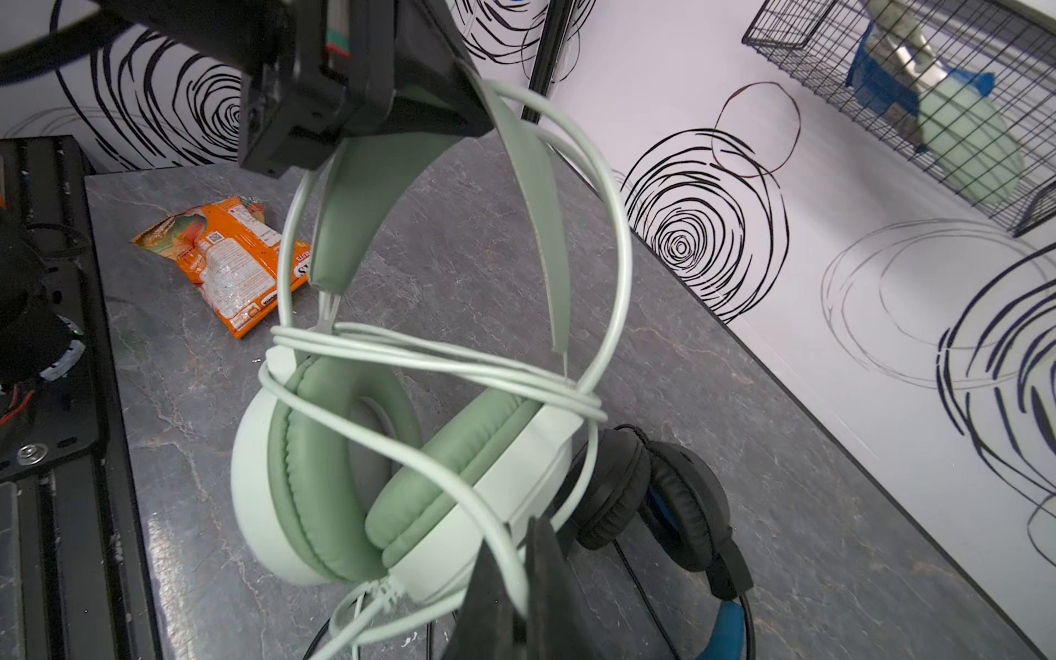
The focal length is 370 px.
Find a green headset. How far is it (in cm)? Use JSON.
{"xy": [331, 523], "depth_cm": 14.7}
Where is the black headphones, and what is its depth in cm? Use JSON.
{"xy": [654, 479], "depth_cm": 32.8}
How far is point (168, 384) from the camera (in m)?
0.338
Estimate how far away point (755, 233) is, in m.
0.571
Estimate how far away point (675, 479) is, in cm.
32.1
